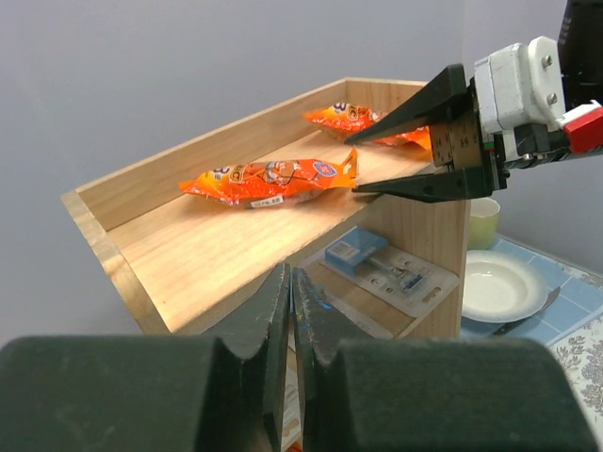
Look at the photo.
more distant: the point at [334, 281] or the point at [25, 45] = the point at [334, 281]
distance between the point at [127, 143] and the point at [462, 141] = 451 mm
the point at [462, 141]-to-point at [255, 210] depth gap = 96 mm
the point at [189, 104] camera distance = 559 mm
straight-line distance the point at [25, 45] to the point at [427, 216] = 548 mm
